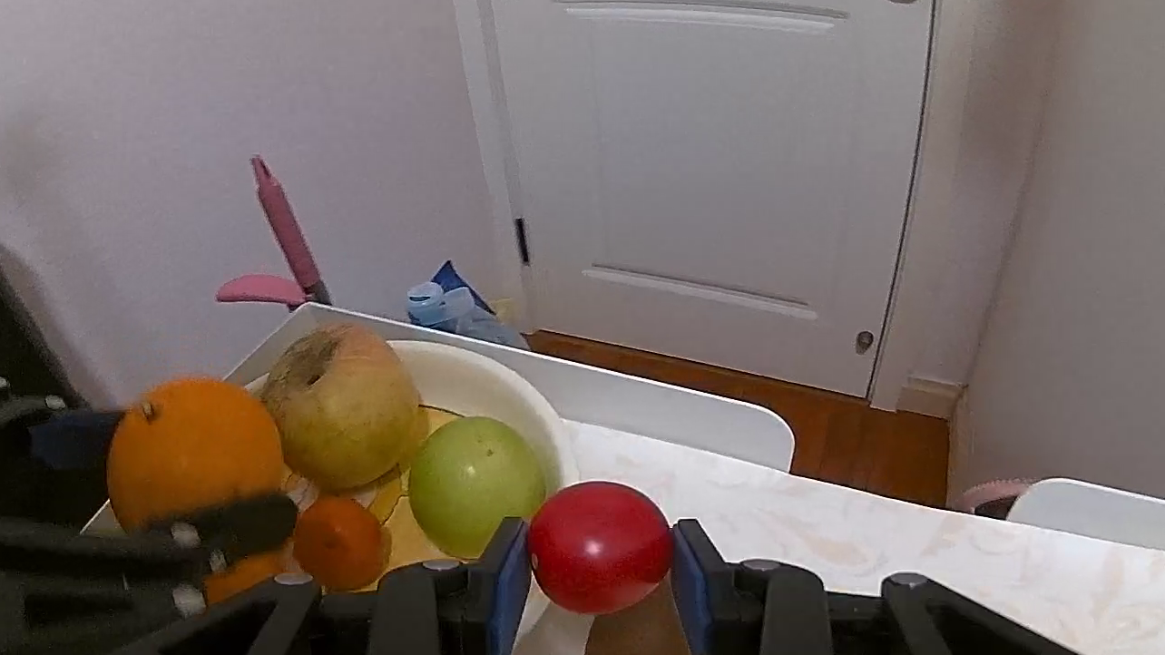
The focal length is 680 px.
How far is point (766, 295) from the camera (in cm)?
129.7
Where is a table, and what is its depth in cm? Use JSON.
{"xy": [995, 552], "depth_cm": 25.2}
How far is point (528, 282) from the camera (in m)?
1.526
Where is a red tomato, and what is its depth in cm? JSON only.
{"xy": [601, 559], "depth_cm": 12.8}
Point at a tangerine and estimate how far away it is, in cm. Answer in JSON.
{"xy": [339, 543], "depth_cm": 24.7}
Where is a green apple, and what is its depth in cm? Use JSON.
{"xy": [478, 484], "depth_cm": 24.7}
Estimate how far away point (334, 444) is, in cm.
26.4
